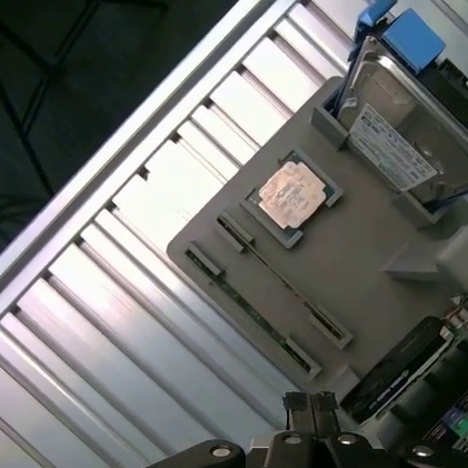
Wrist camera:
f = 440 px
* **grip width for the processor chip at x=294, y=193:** 50 millimeters
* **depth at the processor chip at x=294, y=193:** 350 millimeters
